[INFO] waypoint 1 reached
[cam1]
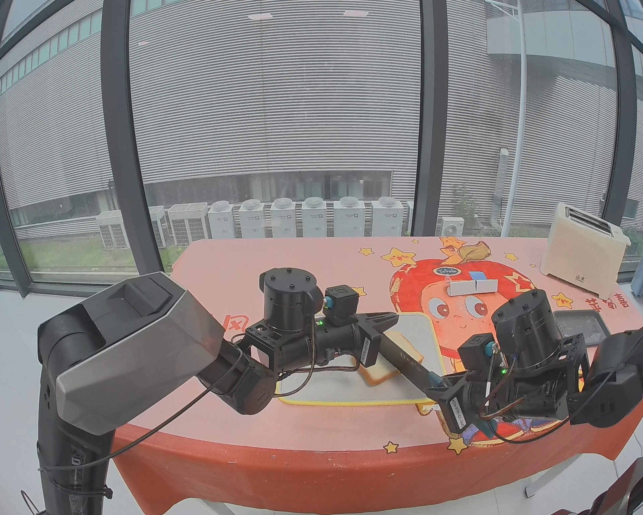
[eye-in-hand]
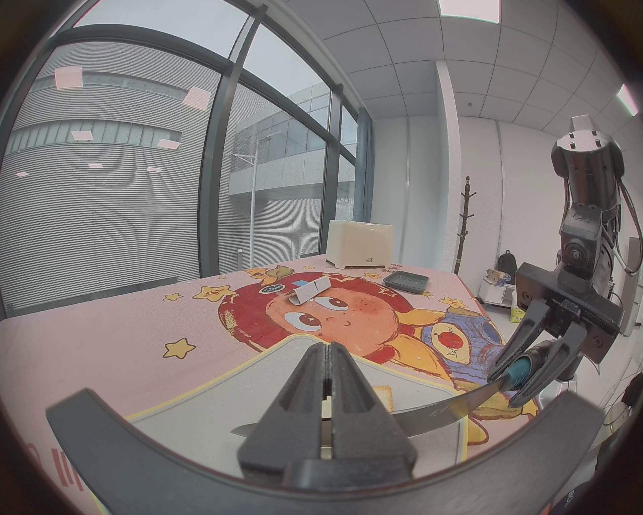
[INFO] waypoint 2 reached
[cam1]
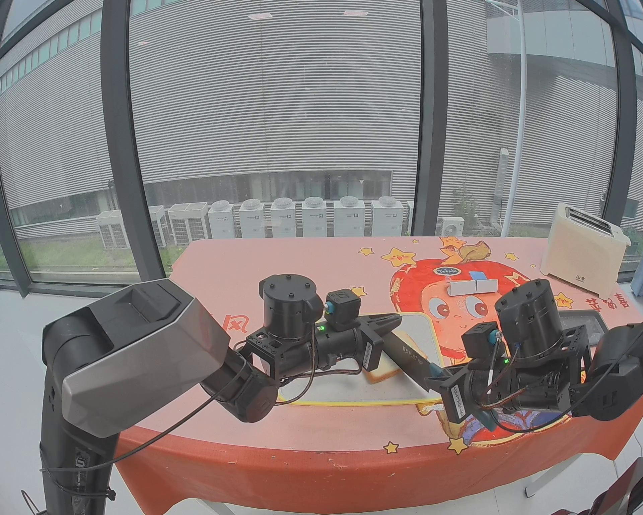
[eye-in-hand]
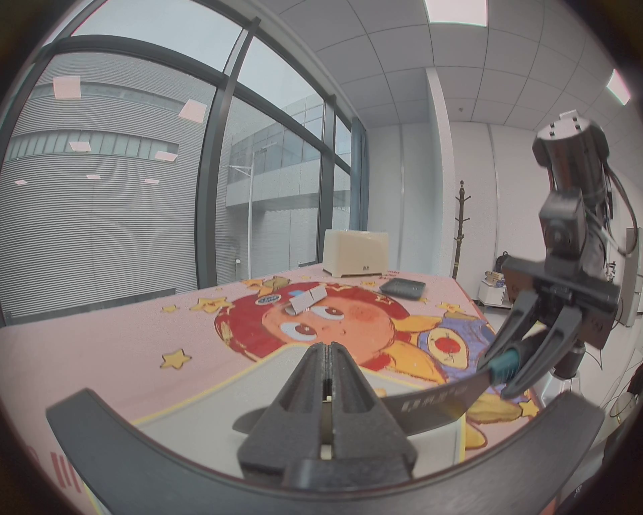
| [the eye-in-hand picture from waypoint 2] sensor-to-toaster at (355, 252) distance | 574 mm |
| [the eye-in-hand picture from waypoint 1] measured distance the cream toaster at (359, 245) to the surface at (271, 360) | 471 mm |
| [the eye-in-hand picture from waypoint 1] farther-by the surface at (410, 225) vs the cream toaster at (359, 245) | 1939 mm |
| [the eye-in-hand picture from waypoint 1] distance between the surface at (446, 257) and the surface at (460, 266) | 1104 mm |
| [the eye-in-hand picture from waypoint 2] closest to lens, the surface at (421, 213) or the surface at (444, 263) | The surface at (444, 263) |
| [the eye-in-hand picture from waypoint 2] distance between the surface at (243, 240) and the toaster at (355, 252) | 954 mm |
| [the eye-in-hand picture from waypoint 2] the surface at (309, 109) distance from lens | 1739 mm |
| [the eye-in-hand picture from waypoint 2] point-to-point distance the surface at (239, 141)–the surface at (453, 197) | 1825 mm |
